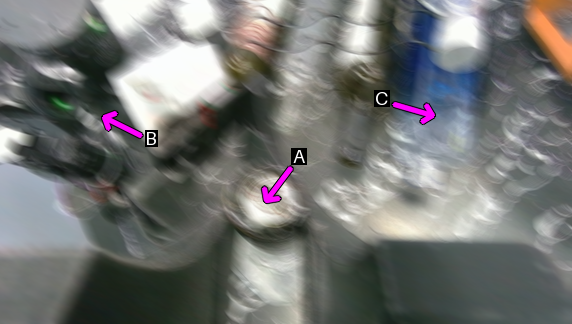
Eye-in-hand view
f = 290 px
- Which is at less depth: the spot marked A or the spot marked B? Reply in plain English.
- The spot marked A is in front.
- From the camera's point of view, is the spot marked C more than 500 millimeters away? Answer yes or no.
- no
